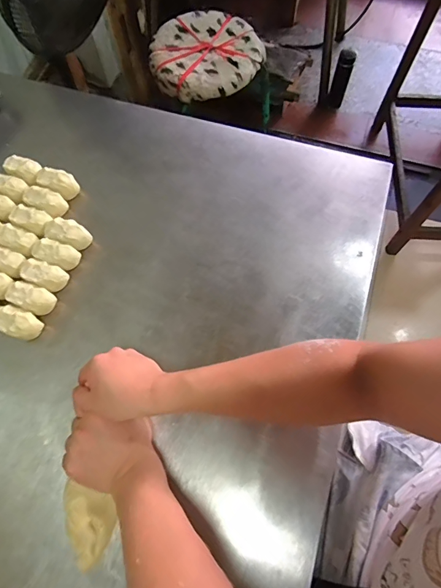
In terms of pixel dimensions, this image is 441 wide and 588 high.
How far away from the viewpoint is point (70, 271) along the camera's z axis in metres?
0.67

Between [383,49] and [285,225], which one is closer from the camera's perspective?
[285,225]

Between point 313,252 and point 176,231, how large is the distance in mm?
240

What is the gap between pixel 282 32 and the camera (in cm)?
180.3

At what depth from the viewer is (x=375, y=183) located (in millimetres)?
700

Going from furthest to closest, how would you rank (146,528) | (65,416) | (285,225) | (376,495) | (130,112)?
(130,112)
(285,225)
(65,416)
(376,495)
(146,528)

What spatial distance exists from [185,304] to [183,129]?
366 millimetres

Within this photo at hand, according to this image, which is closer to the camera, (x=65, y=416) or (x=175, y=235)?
(x=65, y=416)

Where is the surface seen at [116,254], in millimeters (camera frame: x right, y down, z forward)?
(-181, -70, 681)

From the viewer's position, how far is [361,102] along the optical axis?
1550mm

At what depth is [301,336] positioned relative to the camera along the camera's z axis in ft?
1.98

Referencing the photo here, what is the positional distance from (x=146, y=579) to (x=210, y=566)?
60 mm

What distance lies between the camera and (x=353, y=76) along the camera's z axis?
5.136 feet

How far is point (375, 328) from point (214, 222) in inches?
35.38

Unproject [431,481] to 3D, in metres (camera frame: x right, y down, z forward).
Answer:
(0.264, 0.235, 0.493)

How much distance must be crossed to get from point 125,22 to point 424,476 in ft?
5.03

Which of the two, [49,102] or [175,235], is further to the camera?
[49,102]

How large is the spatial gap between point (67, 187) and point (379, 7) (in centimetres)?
169.4

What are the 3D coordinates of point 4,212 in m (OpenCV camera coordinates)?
(-0.370, -0.141, 0.673)

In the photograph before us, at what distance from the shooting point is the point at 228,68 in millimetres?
1049

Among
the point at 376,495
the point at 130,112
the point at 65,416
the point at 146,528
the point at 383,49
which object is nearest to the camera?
the point at 146,528

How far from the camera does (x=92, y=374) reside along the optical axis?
1.601 feet

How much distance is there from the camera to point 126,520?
0.42 meters
